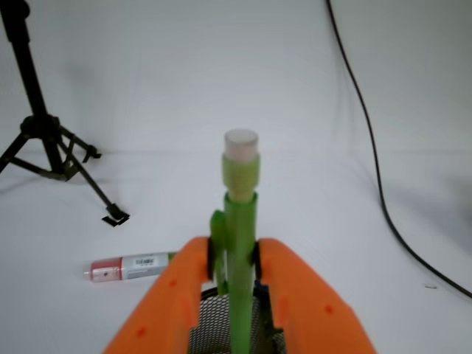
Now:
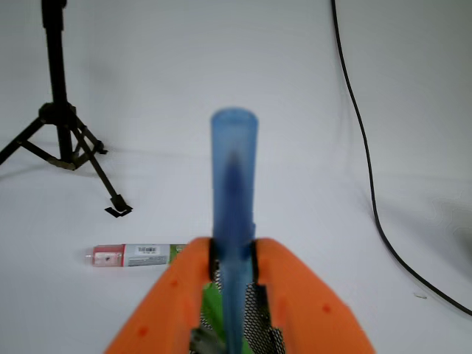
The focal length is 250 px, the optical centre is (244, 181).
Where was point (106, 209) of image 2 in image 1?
[103, 219]
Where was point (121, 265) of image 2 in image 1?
[120, 278]
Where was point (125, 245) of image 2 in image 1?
[122, 259]
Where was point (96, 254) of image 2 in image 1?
[94, 271]
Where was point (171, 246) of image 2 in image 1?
[169, 255]
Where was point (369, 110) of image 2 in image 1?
[372, 87]
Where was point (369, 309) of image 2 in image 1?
[375, 303]
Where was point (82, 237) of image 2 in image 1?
[80, 252]
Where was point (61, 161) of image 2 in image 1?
[53, 173]
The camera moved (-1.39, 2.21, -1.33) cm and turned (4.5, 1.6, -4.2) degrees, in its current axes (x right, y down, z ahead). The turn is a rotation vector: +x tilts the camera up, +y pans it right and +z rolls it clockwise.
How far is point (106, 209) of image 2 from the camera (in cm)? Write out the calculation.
Match in image 1: (103, 219)
Lens distortion: small
With the camera's turn undone = (103, 219) rotated by (-4.5, -1.6, 4.2) degrees = (88, 229)
Disparity in y = 229 − 209 = 20 px
Pixels from centre = 229 − 181 = 48 px
Depth = (focal length × move down − pixels from centre × move ahead) ÷ disparity = (250 × 2.21 − 48 × (-1.33)) ÷ 20 = (552.5 − (-63.84)) ÷ 20 = 616.34 ÷ 20 = 30.8 cm
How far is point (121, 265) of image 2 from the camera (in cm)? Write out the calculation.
Match in image 1: (120, 278)
Lens distortion: small
With the camera's turn undone = (120, 278) rotated by (-4.5, -1.6, 4.2) degrees = (99, 293)
Disparity in y = 293 − 265 = 28 px
Pixels from centre = 293 − 181 = 112 px
Depth = (focal length × move down − pixels from centre × move ahead) ÷ disparity = (250 × 2.21 − 112 × (-1.33)) ÷ 28 = (552.5 − (-148.96)) ÷ 28 = 701.46 ÷ 28 = 25.1 cm
